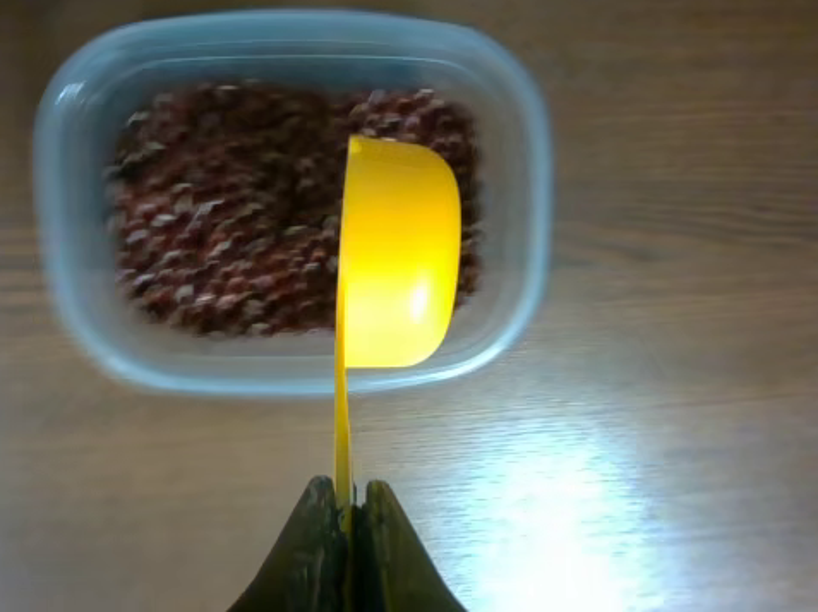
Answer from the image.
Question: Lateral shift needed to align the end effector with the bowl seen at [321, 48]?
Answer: Left by 0.016 meters.

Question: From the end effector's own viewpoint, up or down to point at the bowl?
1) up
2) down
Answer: 1)

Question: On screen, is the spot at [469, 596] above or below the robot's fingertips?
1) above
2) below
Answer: 2)

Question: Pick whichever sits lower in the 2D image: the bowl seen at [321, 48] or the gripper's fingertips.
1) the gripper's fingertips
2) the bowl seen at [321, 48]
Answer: 1)

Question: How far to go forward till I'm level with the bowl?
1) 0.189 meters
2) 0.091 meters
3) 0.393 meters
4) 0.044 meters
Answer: 1)

